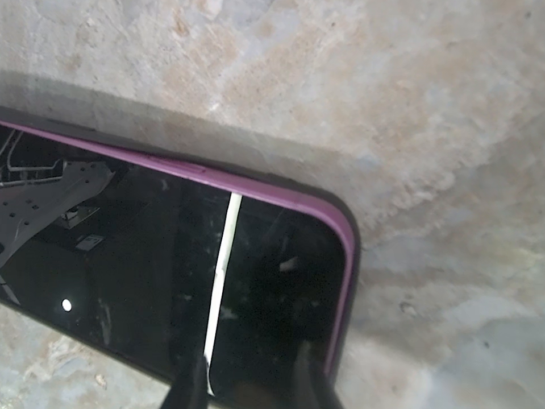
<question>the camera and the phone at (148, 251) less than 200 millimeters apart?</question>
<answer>yes</answer>
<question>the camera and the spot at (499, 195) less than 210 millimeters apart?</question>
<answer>yes</answer>
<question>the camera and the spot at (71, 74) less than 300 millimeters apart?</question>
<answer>yes</answer>
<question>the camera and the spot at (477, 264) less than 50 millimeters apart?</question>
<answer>no</answer>
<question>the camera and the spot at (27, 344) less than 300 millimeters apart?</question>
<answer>yes</answer>
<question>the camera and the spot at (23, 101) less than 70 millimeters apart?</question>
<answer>no</answer>
